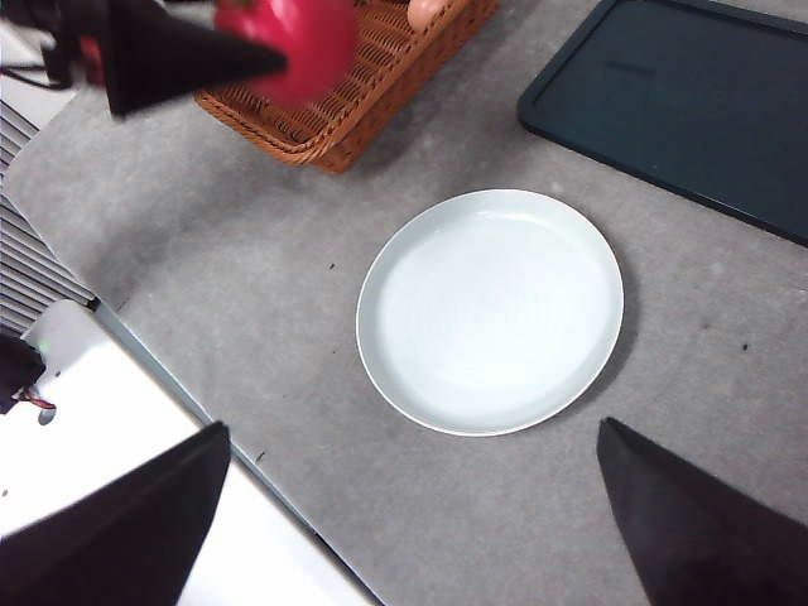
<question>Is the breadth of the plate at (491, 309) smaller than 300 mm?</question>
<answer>yes</answer>
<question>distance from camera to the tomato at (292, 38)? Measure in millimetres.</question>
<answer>291</answer>
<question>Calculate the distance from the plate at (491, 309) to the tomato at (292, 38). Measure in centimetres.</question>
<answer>21.4</answer>
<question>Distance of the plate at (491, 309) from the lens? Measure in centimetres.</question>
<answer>40.3</answer>
